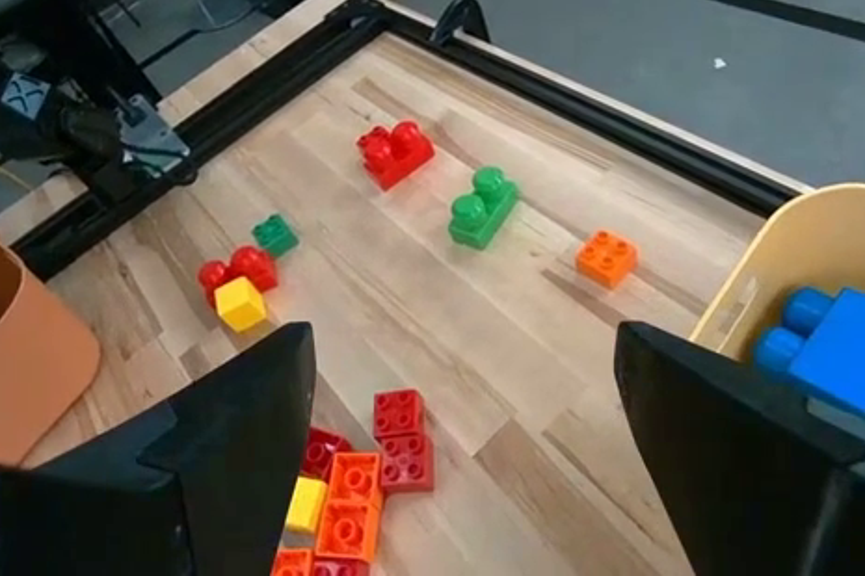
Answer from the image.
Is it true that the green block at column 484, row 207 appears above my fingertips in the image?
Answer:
Yes.
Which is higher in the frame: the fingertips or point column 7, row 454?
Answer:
The fingertips.
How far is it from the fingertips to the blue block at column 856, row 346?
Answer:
0.297 m.
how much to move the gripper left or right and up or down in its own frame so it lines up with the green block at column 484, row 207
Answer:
Right by 0.046 m, then down by 0.093 m.
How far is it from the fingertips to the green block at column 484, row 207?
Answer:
0.400 m.
